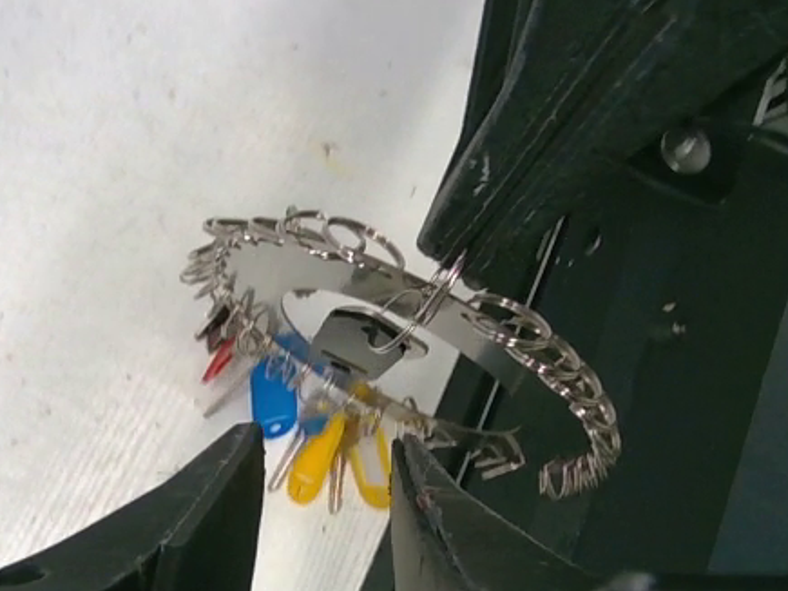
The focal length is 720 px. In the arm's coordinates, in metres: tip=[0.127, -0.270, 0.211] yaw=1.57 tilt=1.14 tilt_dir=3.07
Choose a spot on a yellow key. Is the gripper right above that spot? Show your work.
Yellow key: pixel (312, 465)
Where the gripper would land: (277, 499)
Gap right in the picture ≈ 0.015 m
Gap up in the picture ≈ 0.015 m
Picture right, in the arm's axes = (cos(yaw), sin(yaw)) = (cos(1.57), sin(1.57)) = (0.001, 1.000)
Picture up, in the arm's axes = (-sin(yaw), cos(yaw)) = (-1.000, 0.001)
Move = gap right × picture right + gap up × picture up = 0.015 × (0.001, 1.000) + 0.015 × (-1.000, 0.001) = (-0.015, 0.015) m
Goal = tip + move = (0.127, -0.270) + (-0.015, 0.015) = (0.112, -0.255) m
Distance to move = √((-0.015)² + 0.015²) = 0.021 m
Lined up (within 0.02 m)? 0.021 ≥ 0.02, so no
